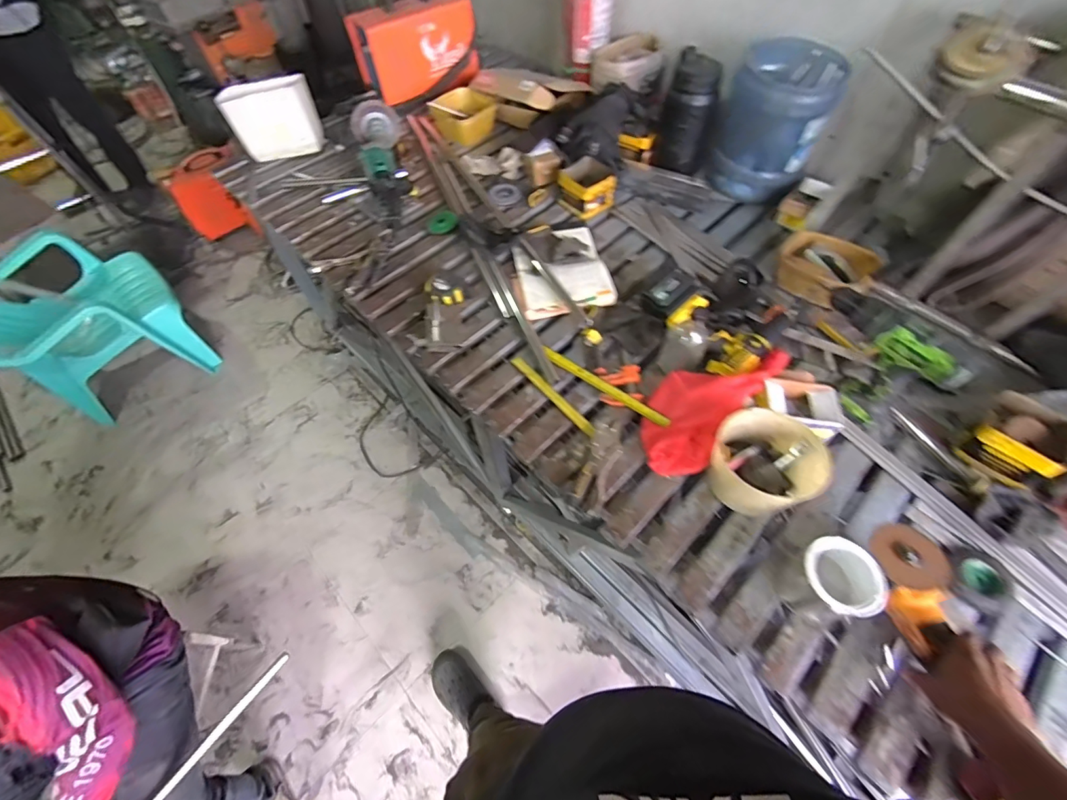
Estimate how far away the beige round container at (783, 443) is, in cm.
77.3
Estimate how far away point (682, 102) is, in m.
1.152
